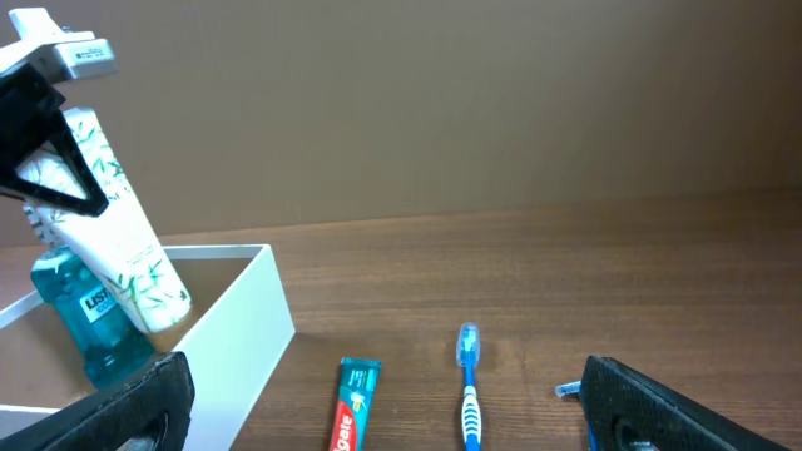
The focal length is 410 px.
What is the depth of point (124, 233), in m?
0.319
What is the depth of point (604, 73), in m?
0.518
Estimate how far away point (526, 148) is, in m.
0.569
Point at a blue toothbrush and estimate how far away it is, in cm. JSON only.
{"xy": [469, 332], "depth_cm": 34.4}
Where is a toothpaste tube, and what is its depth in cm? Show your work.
Location: (360, 370)
Edges: (337, 403), (370, 407)
Span in pixels = √((370 - 337)² + (407 - 403)²) = 33 px
True span ≈ 2.5 cm
Depth = focal length · true span / span in pixels = 410 · 2.5 / 33 = 31.1 cm
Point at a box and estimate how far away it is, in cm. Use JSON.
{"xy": [234, 342], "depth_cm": 30.3}
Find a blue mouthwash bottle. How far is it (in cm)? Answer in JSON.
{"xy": [115, 346], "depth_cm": 34.7}
